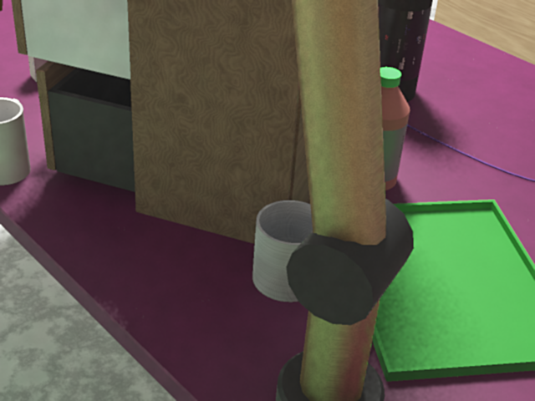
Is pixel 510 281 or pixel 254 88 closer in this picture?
pixel 254 88

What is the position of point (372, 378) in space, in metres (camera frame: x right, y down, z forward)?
(0.101, 0.171, 0.793)

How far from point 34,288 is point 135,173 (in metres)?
1.342

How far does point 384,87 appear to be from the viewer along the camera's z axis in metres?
1.039

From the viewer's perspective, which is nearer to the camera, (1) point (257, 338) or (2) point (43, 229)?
(1) point (257, 338)

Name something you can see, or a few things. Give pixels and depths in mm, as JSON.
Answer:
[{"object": "mug", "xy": [12, 143], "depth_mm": 1041}]

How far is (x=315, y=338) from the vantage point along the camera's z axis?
2.371ft

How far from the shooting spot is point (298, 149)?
3.017 feet

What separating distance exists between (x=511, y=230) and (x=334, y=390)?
0.398m

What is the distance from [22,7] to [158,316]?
0.389m

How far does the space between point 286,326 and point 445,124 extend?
1.680ft

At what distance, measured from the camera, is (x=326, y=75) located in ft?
1.899

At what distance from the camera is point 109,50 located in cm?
94.3

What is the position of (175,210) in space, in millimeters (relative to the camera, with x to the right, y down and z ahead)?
(-112, 12, 1015)

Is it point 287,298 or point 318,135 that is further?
point 287,298

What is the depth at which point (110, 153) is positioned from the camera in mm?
1029

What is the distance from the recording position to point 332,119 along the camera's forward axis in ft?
1.953

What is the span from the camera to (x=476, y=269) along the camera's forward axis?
98.4 cm
